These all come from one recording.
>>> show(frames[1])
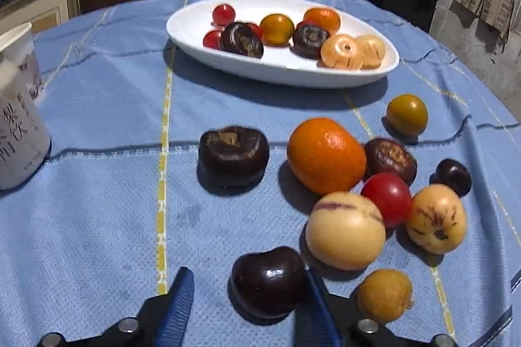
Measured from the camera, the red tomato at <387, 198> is 0.129 m away.
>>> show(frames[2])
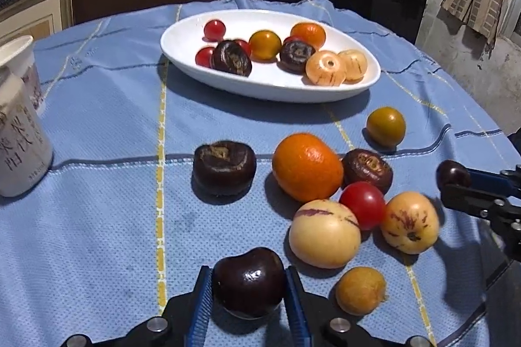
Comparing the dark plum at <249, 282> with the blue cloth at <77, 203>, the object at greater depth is the blue cloth.
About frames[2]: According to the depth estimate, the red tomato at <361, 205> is 0.151 m from the camera.
